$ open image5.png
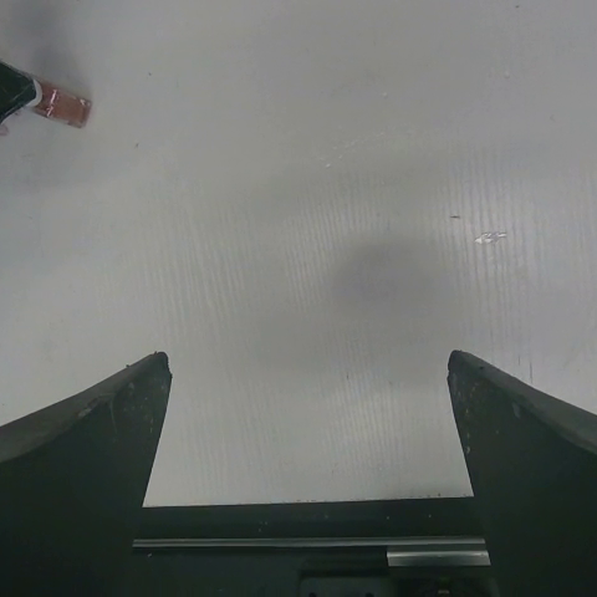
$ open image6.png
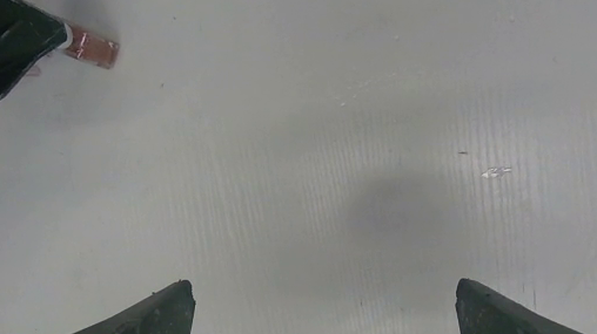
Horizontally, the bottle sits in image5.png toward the left.
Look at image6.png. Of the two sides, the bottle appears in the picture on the left.
